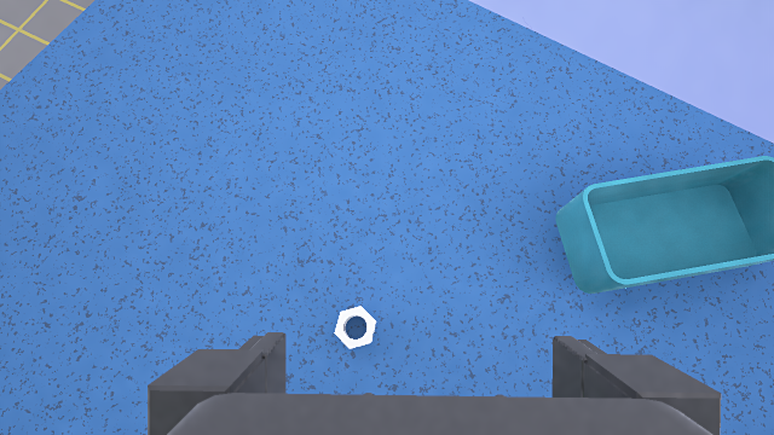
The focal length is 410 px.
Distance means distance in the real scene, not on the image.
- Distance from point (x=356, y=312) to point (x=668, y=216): 7 inches
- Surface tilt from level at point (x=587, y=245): 90 deg
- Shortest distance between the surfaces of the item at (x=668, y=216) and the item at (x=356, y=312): 4 inches
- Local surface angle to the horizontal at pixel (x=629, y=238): 0 deg
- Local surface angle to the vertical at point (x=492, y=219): 90 deg
